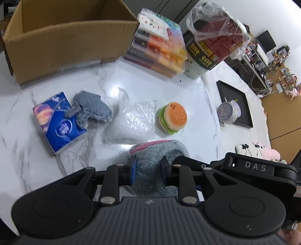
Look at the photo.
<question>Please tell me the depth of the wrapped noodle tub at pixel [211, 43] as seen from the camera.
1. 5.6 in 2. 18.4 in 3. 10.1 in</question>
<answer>3</answer>
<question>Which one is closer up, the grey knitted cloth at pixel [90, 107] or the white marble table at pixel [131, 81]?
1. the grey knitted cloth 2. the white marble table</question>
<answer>1</answer>
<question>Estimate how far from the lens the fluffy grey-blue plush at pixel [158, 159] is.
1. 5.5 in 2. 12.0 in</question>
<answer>1</answer>
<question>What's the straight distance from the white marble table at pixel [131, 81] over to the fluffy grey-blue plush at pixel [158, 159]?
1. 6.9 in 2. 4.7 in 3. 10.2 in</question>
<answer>1</answer>
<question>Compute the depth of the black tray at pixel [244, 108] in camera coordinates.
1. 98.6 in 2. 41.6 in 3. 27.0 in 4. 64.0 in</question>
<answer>2</answer>
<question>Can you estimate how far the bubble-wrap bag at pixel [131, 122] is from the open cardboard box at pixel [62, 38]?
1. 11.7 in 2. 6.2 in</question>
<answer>2</answer>
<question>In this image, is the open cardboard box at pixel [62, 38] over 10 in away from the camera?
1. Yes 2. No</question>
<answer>2</answer>
